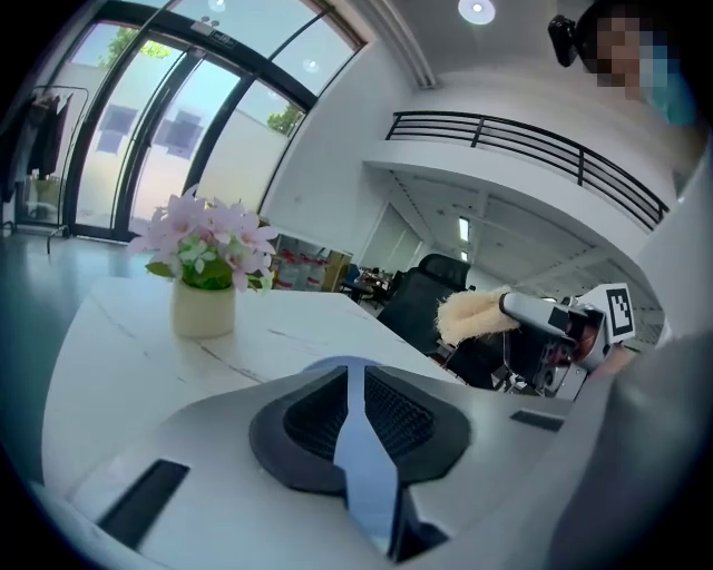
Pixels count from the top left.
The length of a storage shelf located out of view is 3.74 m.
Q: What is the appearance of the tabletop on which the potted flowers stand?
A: White with marble-like veining
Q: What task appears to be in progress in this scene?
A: Possibly wiping or cleaning a table
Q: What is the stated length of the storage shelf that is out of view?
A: 3.74 m
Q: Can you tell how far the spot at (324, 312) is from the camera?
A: Estimated at 0.46 m.
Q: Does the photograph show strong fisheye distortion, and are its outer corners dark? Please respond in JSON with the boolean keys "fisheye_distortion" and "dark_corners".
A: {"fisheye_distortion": true, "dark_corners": true}
